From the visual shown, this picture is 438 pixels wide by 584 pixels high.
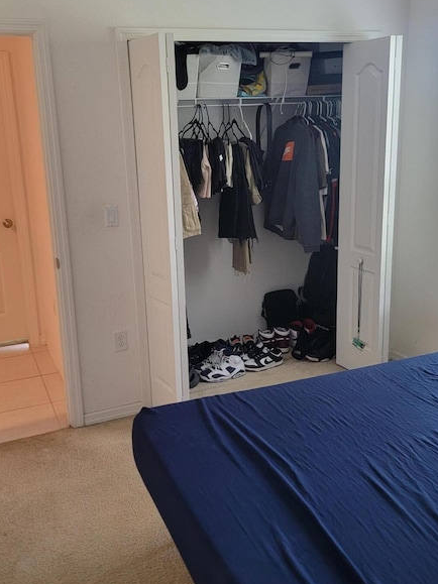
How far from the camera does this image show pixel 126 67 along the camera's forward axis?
9.64 feet

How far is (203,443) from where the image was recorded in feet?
6.24

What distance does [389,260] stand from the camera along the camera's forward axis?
3356mm

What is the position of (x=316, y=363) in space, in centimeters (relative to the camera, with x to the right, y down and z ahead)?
(66, 48, 398)

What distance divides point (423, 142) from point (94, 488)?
271cm

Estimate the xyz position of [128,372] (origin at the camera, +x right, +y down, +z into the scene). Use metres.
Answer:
(-0.52, 0.46, 3.36)

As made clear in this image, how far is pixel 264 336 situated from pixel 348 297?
0.76 m

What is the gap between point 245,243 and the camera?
12.6ft

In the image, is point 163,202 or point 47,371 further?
point 47,371

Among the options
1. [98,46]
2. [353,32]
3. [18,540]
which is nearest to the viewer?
[18,540]

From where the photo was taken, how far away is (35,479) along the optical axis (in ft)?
9.29

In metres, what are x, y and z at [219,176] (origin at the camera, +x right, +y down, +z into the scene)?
(0.00, -0.72, 3.57)

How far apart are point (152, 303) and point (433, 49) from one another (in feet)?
7.28

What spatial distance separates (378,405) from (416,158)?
81.1 inches

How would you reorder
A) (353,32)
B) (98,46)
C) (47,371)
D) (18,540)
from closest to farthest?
(18,540) < (98,46) < (353,32) < (47,371)

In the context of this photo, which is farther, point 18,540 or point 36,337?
point 36,337

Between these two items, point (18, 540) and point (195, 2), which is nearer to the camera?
point (18, 540)

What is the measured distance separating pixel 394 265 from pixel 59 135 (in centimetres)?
230

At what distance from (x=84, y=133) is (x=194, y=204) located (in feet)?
2.51

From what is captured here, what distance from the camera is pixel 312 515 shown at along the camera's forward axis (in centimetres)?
155

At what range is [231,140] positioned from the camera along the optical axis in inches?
151

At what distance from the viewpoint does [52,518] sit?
8.35ft

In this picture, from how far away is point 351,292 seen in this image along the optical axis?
3.65 meters
